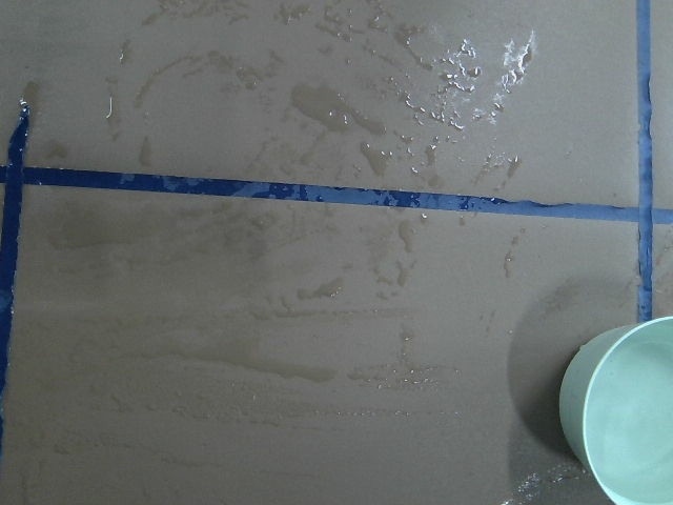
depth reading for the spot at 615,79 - 32.8 cm
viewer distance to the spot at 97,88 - 29.1 cm
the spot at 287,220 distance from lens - 30.0 cm
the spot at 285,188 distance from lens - 30.0 cm
